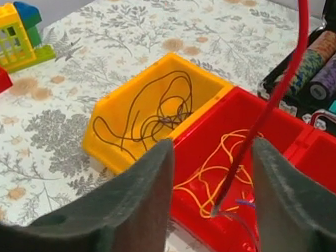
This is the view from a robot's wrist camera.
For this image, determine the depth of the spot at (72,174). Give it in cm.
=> 54.8 cm
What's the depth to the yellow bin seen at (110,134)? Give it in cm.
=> 54.2 cm
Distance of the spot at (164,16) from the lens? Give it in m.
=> 0.791 m
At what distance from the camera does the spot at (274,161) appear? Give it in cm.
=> 11.3 cm
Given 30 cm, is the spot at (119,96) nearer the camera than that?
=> no
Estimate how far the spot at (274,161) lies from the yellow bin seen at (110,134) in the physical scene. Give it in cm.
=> 44.2 cm
